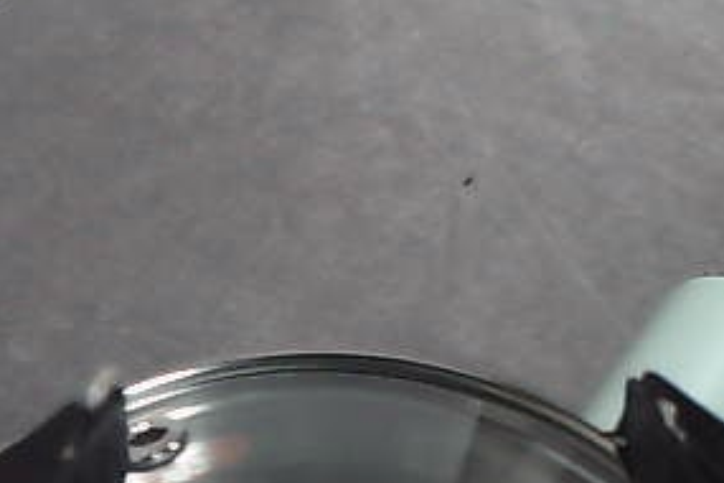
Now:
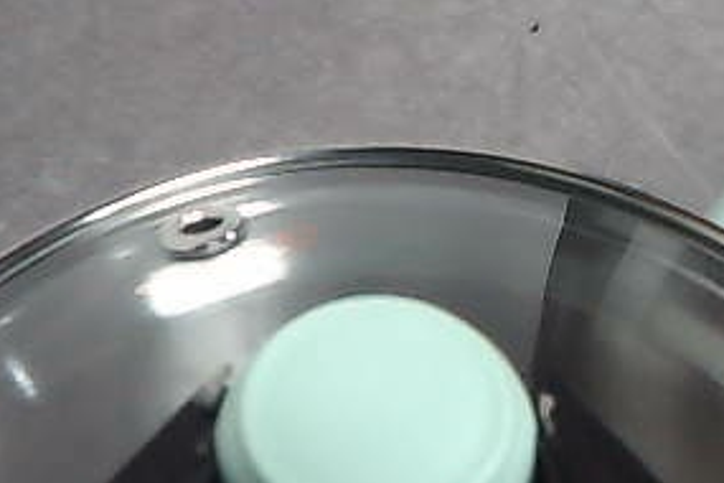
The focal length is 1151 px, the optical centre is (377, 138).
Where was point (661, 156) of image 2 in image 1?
[584, 301]
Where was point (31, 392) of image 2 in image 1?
out of view
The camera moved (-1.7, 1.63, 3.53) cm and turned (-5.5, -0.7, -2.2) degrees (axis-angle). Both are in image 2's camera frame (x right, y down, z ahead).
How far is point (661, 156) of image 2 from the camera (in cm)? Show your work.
In image 1: (584, 301)
Lens distortion: small
Without the rotation = (584, 301) rotated by (5.5, 0.7, 2.2) degrees = (592, 198)
Disparity in x = 592 − 661 = -69 px
Pixels from centre = 592 − 377 = 215 px
Depth = (focal length × move right − pixels from centre × move ahead) ÷ disparity = (1151 × (-1.7) − 215 × 3.53) ÷ (-69) = (-1956.7 − 758.95) ÷ (-69) = -2715.65 ÷ (-69) = 39.4 cm
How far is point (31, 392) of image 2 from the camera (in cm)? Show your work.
In image 1: out of view, so can't triangulate
Depth by eye ≈ 17.2 cm
